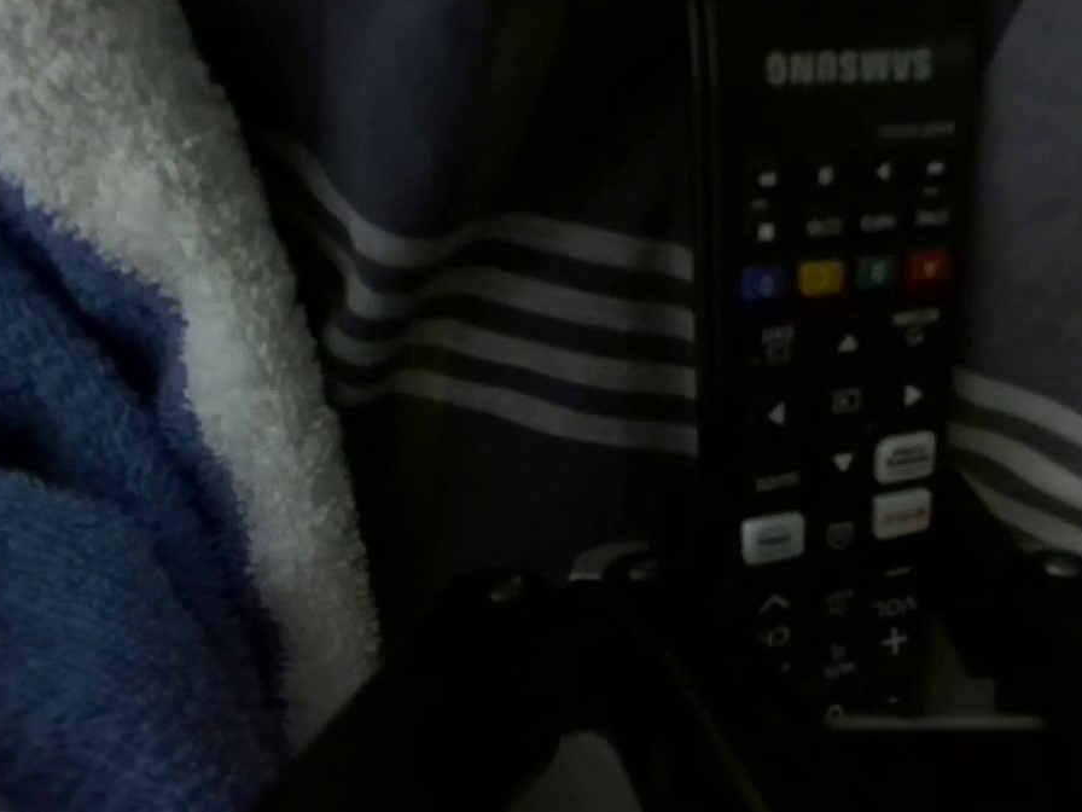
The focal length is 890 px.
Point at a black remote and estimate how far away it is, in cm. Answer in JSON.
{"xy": [836, 56], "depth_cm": 11.8}
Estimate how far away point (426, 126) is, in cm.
12.3
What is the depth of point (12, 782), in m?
0.113
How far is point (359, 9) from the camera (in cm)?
12.0
